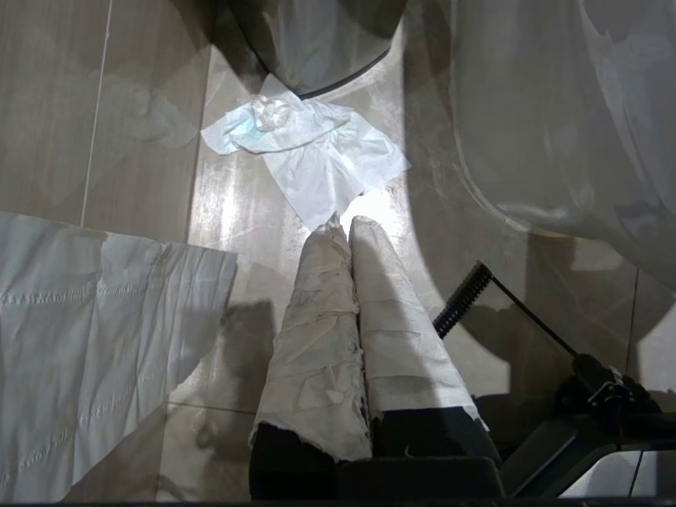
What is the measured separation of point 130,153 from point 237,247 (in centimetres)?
23.8

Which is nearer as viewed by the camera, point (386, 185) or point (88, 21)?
point (88, 21)

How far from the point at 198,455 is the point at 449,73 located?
25.72 inches

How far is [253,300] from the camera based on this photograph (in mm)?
629

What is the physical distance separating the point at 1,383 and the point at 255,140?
0.54m

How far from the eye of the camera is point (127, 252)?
0.21 m

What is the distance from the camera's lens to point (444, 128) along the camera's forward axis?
25.91 inches

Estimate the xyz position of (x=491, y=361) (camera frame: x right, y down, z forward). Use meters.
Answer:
(0.214, 0.153, 0.652)

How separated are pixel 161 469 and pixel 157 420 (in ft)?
0.29

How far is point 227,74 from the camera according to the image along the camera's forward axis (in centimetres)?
65.0

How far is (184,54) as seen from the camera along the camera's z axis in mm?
542

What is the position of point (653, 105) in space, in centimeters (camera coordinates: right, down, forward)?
(15.8, -7.4, 23.8)

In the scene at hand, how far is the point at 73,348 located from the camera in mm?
173

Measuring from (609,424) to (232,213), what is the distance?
49.4cm

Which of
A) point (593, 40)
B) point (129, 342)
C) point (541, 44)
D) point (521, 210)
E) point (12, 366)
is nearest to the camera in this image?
point (12, 366)

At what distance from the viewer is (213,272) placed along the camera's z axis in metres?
0.40

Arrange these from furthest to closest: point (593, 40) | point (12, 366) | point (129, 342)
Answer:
point (593, 40) > point (129, 342) > point (12, 366)

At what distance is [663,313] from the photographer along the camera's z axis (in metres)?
0.68

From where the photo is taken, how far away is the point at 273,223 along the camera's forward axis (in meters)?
0.63

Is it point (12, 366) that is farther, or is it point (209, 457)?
point (209, 457)

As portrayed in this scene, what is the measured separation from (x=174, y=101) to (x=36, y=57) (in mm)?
260

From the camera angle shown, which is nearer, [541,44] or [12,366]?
[12,366]

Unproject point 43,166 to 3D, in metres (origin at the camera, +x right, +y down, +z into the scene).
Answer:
(-0.197, -0.058, 0.286)
